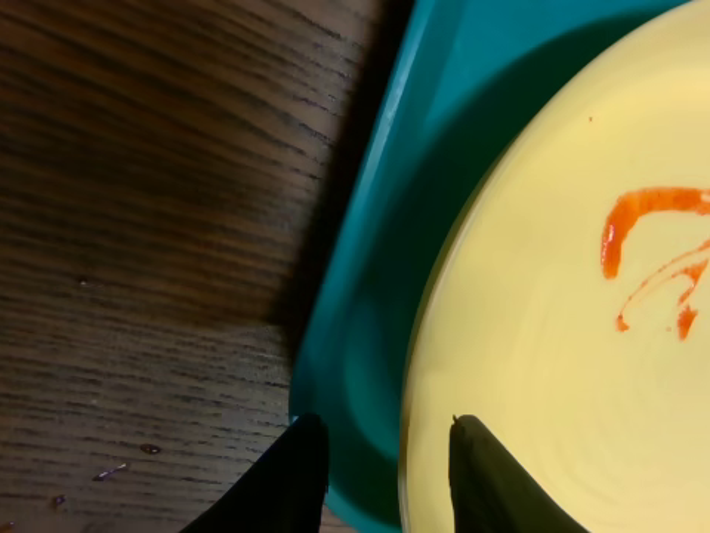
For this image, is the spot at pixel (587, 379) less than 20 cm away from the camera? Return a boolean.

true

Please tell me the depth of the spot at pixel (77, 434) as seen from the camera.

11.4 cm

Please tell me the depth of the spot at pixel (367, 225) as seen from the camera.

11.1 cm

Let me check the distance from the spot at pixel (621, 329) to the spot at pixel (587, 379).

1.6 cm

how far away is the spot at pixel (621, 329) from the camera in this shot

12.3 cm

